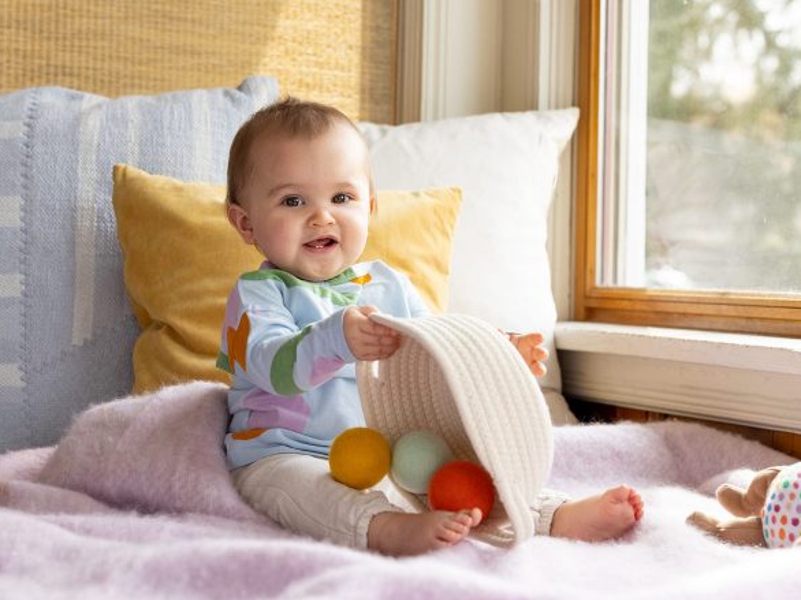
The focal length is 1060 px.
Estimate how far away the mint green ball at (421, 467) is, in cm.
107.5
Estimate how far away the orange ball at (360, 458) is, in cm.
106.2
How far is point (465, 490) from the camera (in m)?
1.032
